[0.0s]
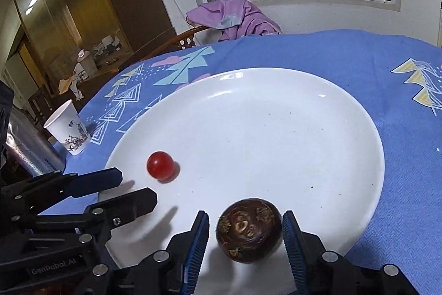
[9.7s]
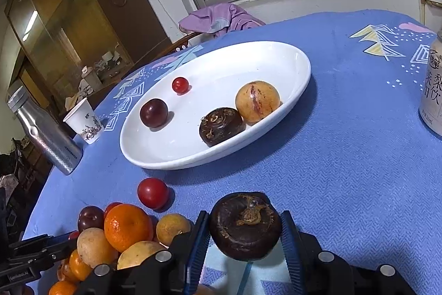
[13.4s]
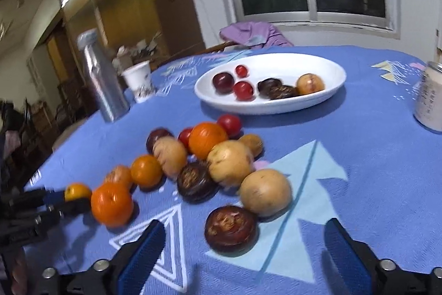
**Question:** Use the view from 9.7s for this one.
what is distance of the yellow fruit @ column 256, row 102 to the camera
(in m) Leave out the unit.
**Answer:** 0.188

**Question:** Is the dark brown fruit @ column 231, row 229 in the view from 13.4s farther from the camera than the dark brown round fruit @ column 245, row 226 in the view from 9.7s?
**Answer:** yep

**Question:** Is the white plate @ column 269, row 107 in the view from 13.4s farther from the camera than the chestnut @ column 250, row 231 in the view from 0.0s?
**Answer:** yep

